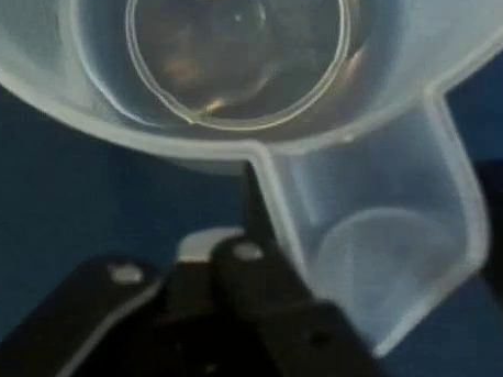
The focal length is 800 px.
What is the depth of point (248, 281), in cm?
11.6
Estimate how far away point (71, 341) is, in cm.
10.2
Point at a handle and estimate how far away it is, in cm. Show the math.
Location: (375, 201)
Edges: (351, 139), (419, 321)
Size in pixels = sqrt((419 - 351)^2 + (321 - 139)^2) = 194 px
Actual size ≈ 3.4 cm
Depth = focal length * actual size / size in pixels = 800 * 3.4 / 194 = 14.0 cm
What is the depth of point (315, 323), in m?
0.100
